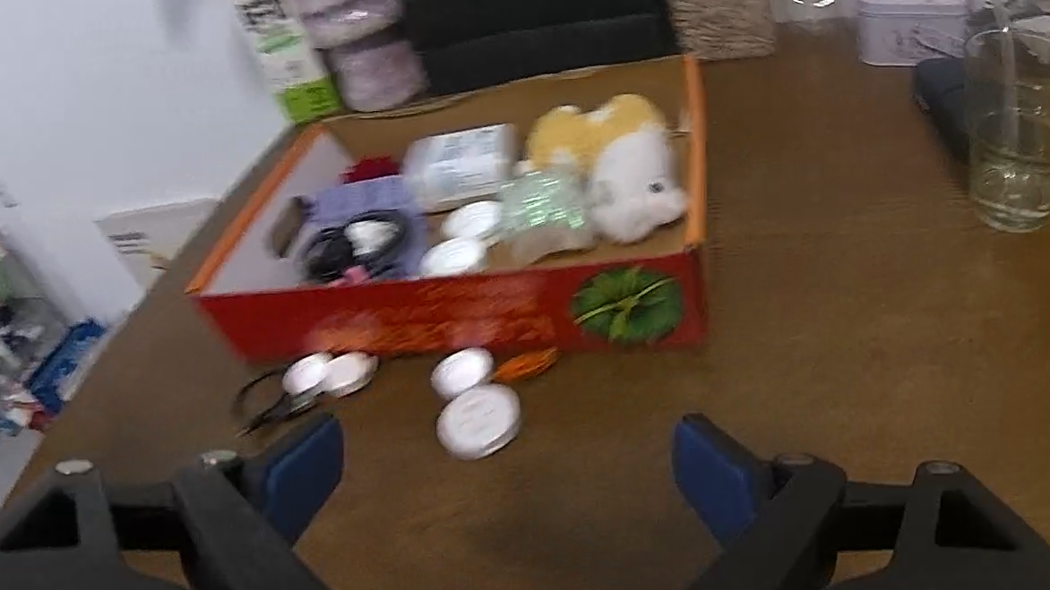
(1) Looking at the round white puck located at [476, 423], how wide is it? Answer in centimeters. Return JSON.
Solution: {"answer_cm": 4.6}
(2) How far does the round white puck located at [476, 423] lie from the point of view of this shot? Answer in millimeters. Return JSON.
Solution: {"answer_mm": 346}
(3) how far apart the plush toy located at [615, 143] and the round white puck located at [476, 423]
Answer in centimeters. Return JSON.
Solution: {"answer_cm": 20.8}
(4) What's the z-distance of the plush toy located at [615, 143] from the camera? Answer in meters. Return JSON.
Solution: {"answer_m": 0.438}
